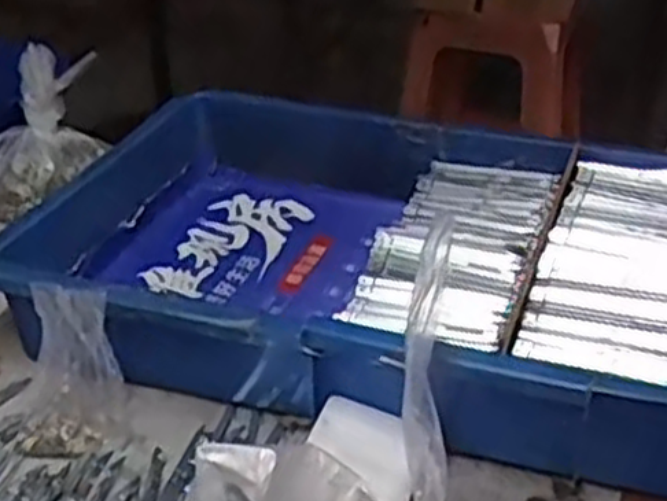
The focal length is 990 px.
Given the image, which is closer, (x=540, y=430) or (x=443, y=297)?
(x=540, y=430)

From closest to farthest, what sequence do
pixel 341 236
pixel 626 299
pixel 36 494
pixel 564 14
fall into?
pixel 36 494, pixel 626 299, pixel 341 236, pixel 564 14

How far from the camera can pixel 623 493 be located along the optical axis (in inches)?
19.93

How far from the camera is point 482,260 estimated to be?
60.8cm

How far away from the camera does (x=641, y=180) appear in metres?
0.662

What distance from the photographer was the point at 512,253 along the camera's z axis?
61.2 centimetres

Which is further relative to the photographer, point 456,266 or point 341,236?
point 341,236

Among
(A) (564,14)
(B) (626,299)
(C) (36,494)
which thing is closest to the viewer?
(C) (36,494)

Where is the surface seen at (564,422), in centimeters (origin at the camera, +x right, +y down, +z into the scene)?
(11.4, 8.5, 48.4)

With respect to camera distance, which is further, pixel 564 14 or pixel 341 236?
pixel 564 14

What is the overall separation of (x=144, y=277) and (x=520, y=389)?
307 millimetres

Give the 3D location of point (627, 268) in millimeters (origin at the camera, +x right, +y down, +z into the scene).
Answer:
(169, 10, 564)

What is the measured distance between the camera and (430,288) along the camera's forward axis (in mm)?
426

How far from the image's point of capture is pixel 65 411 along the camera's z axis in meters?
0.556

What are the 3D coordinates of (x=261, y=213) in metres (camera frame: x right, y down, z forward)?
(-0.055, -0.028, 0.763)

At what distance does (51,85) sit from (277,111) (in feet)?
0.547

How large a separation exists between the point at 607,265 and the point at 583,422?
0.122 metres

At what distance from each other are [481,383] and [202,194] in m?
0.369

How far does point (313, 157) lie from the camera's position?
0.778 meters

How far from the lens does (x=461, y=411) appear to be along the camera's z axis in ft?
1.628

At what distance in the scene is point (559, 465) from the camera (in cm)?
51.5

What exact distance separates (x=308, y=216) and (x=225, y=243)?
0.071 m

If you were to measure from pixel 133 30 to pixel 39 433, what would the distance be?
1.497 m
